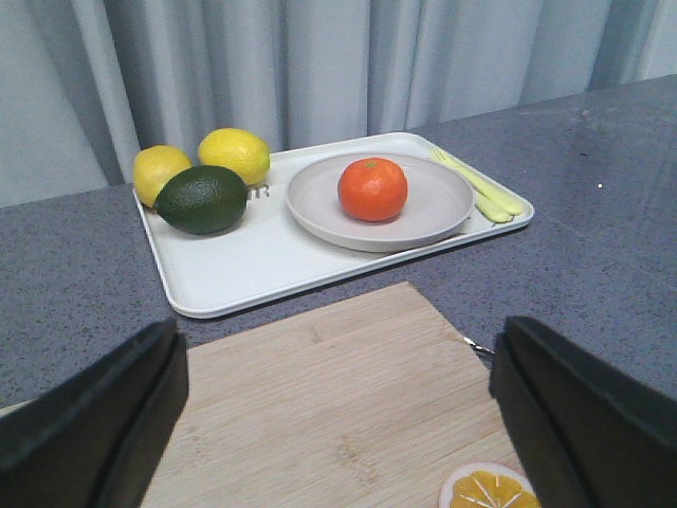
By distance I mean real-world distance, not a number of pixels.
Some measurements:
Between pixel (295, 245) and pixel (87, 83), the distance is 11.3 in.
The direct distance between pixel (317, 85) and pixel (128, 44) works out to 9.0 in.
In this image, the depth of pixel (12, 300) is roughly 16.9 in.
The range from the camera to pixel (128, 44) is 22.2 in.
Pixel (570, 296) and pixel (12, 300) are 18.2 in apart.
